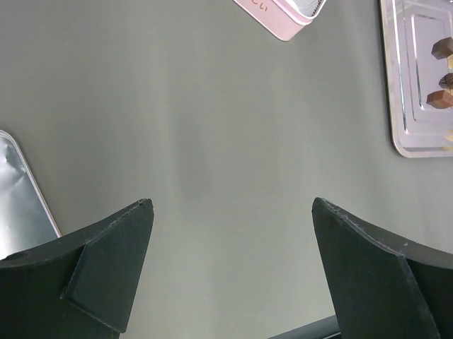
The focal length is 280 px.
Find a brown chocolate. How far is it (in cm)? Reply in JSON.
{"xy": [442, 49], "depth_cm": 51.7}
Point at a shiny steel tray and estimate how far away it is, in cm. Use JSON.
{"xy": [27, 224], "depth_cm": 27.2}
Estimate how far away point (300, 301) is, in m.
0.378
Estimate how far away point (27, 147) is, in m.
0.276
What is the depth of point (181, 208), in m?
0.328
